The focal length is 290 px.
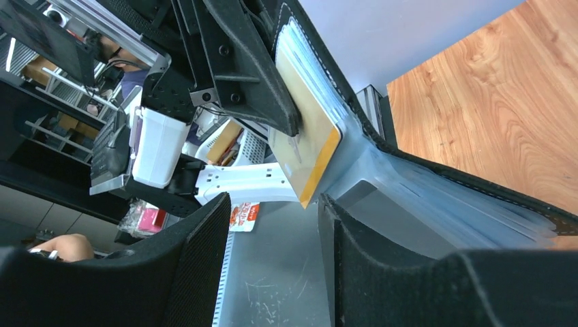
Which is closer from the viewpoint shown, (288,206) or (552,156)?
(552,156)

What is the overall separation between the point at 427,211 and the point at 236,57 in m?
0.137

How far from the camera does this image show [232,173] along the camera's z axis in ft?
1.550

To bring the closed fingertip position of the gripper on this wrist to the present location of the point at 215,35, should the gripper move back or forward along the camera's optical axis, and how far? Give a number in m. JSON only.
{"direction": "forward", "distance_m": 0.024}

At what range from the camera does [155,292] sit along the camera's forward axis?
0.062 m

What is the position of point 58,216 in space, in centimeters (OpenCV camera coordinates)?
(-275.0, 65.8, 349.7)

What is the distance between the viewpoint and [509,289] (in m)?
0.031

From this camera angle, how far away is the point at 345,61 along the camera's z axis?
643 millimetres

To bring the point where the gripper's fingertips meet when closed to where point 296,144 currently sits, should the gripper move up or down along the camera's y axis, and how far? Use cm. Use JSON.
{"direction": "up", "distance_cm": 2.9}

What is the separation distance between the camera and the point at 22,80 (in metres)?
3.437

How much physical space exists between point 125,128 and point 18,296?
599mm

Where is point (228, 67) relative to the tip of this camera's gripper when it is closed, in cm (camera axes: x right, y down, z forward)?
(-3.0, -7.8, 3.3)

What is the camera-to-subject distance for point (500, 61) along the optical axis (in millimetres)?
466

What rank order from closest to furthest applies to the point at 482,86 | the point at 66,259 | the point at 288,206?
the point at 482,86 → the point at 288,206 → the point at 66,259

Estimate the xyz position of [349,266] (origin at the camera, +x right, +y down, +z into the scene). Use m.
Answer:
(0.017, 0.028, 0.078)

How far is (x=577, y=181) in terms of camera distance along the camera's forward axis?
0.325 metres

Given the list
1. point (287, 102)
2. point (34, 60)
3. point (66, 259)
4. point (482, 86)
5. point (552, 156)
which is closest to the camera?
point (287, 102)

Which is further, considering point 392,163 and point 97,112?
point 97,112

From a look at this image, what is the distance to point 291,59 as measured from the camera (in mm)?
128

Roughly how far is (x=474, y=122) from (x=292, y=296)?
431 mm

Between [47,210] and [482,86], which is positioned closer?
[482,86]

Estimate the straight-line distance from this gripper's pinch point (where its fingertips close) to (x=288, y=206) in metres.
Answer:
0.550

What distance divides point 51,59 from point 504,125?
0.912m

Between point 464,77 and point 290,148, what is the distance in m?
0.475

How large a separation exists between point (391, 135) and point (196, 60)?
46.7 centimetres

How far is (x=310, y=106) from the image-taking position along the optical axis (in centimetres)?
12.5

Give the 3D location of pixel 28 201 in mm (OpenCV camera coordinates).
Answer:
(-2933, 459, 3305)
